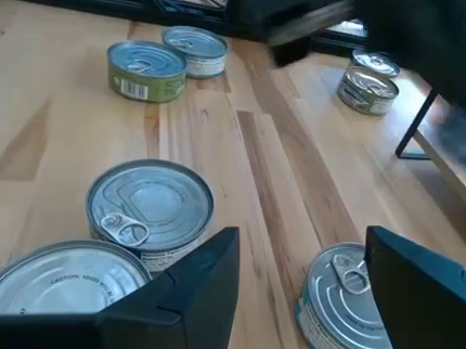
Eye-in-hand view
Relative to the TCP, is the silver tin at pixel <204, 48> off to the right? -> nope
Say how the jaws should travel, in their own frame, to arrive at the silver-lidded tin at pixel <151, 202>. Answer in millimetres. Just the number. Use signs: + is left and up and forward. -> +99, -46, +132
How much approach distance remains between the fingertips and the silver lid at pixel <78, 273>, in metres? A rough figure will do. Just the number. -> 0.07
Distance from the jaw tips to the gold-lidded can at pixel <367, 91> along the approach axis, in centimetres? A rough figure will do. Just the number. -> 41
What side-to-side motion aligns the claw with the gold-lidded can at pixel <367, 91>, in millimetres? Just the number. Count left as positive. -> -119
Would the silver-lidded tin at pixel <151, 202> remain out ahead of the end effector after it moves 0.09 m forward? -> yep
